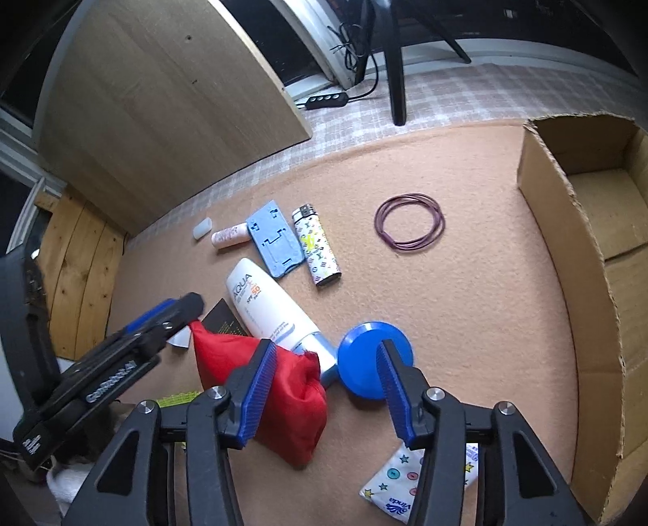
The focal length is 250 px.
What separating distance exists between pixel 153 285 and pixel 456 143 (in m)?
0.475

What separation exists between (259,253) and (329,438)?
0.185m

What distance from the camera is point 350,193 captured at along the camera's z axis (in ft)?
0.718

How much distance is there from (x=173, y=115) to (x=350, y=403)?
393mm

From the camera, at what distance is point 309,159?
0.267 meters

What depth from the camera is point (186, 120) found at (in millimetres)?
249

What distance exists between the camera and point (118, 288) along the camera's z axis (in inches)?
18.97

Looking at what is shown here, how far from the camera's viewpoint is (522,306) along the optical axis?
0.127m

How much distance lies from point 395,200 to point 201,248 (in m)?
0.255

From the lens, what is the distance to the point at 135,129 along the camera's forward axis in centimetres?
24.6

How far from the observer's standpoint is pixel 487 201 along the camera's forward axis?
0.515 feet

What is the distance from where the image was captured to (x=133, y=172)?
326mm

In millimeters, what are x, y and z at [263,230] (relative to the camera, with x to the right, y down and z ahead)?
(-60, -50, 235)

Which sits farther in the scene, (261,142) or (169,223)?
(169,223)

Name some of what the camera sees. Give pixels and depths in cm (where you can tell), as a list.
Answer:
- blue round lid (370,360)
- tan mat (466,316): 14.5 cm
- red cloth bag (280,401): 11.3 cm

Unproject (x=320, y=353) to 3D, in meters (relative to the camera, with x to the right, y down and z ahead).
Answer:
(-0.003, 0.048, 0.161)

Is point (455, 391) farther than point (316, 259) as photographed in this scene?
No

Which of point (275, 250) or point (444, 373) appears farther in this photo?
point (275, 250)
